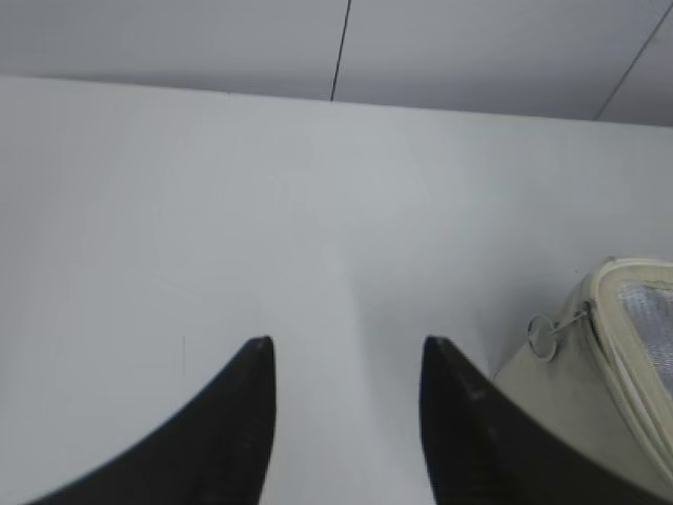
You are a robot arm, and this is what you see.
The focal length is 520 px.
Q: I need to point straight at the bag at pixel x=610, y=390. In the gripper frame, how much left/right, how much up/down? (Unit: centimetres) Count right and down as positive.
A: 13.9, 9.8
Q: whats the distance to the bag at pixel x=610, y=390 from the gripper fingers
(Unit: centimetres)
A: 21.2
